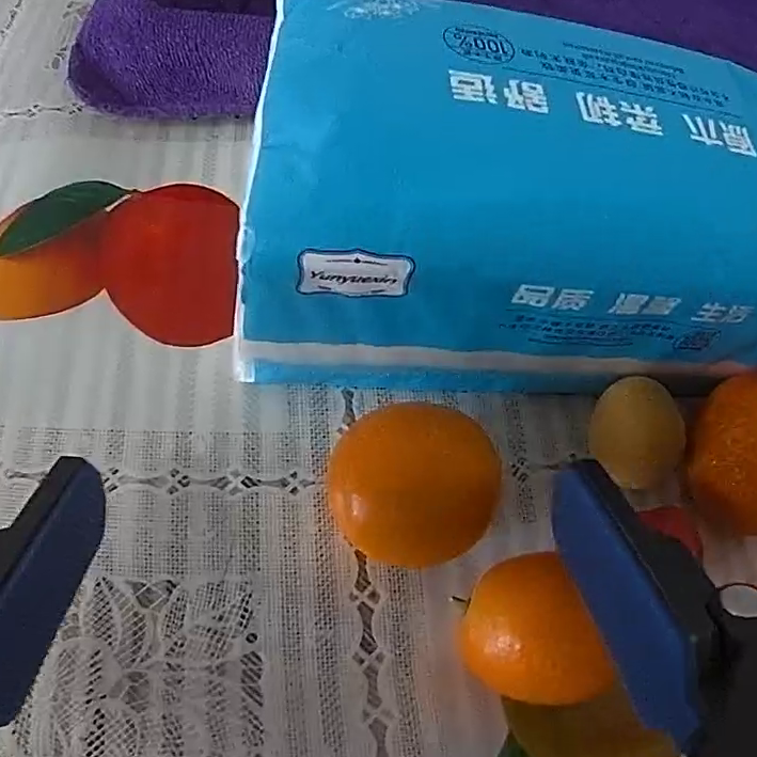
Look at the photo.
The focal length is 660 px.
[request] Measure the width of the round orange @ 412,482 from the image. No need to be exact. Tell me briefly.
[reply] Close to 3 centimetres.
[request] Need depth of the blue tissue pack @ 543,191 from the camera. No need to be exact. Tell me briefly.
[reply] Close to 12 centimetres.
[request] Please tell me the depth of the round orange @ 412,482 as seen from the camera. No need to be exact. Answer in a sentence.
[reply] The depth is 12 centimetres.
